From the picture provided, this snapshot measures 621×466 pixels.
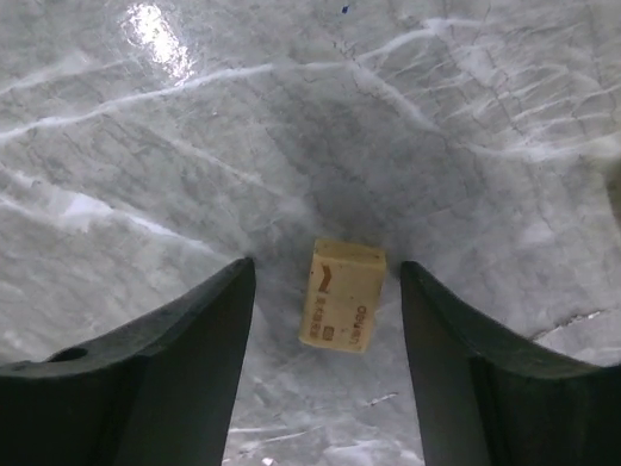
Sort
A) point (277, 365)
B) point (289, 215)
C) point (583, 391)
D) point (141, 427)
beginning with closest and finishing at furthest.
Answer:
point (583, 391)
point (141, 427)
point (289, 215)
point (277, 365)

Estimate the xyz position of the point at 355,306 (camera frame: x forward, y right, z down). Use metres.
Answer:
(0.143, 0.014, 0.022)

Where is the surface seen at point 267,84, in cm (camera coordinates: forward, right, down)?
(12.8, -1.2, -4.1)

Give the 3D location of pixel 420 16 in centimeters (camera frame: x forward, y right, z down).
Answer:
(11.7, 2.8, -5.6)

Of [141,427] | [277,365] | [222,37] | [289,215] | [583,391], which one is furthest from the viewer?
[277,365]

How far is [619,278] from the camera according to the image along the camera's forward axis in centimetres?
14.7

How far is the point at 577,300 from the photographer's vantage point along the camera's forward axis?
0.151 metres

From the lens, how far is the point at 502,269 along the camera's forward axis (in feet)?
0.486

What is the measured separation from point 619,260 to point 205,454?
13.4cm

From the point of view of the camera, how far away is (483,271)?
149 mm

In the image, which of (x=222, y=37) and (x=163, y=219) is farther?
(x=163, y=219)

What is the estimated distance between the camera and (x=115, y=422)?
2.51 inches

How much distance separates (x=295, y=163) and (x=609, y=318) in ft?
0.389

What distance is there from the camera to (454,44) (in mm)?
120

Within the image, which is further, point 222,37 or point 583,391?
point 222,37

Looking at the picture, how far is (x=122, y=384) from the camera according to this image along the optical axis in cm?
6.6

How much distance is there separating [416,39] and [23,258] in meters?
0.140

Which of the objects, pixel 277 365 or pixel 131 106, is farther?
pixel 277 365

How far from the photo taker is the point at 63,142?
140 millimetres

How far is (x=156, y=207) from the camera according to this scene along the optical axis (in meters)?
0.147

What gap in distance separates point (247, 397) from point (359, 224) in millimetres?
82

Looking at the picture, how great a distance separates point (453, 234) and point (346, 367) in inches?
2.48

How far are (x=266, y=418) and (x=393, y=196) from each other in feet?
0.334
